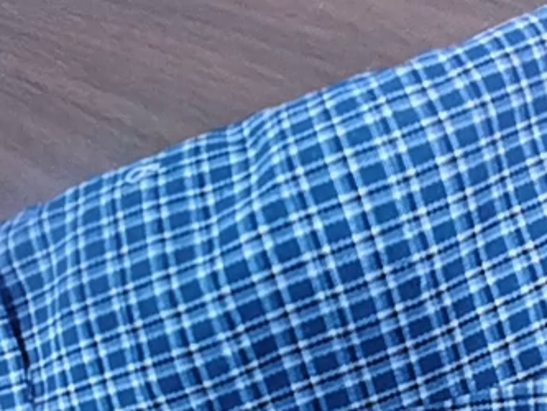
Work out how far the spot at pixel <137, 7> is from the camera's viewpoint. Tell me briefly. Answer: It's 0.158 m away.
i need the depth for the spot at pixel <260, 102>
Tell me briefly. Answer: It's roughly 0.135 m from the lens.
distance from camera to the spot at pixel <127, 60>? Tell me briefly. Answer: Around 0.151 m.
From this vantage point, how far off is the spot at pixel <487, 286>? Tell me briefly. Answer: The depth is 0.098 m.
